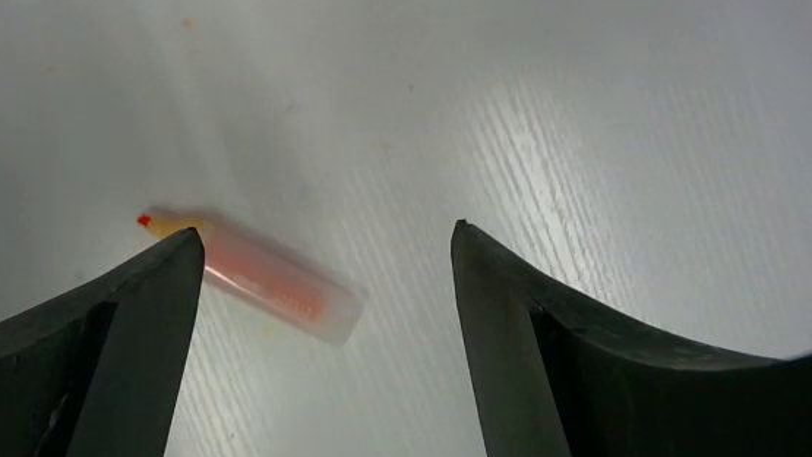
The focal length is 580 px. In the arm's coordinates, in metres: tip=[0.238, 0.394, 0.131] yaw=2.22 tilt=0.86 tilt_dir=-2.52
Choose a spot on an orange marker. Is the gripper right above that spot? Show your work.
Orange marker: pixel (245, 267)
Going straight down, the gripper lands at: (329, 202)
Error right in the image: about -0.038 m
Error up in the image: about -0.028 m
Image right, in the arm's axes = (cos(yaw), sin(yaw)) = (cos(2.22), sin(2.22)) = (-0.605, 0.797)
Image up, in the arm's axes = (-sin(yaw), cos(yaw)) = (-0.797, -0.605)
Move = error right * image right + error up * image up = -0.038 * (-0.605, 0.797) + (-0.028) * (-0.797, -0.605) = (0.045, -0.013) m
Target = tip + move = (0.238, 0.394) + (0.045, -0.013) = (0.283, 0.381) m
Distance to move = sqrt(0.045^2 + (-0.013)^2) = 0.047 m
Lined up (within 0.02 m)? 0.047 >= 0.02, so no
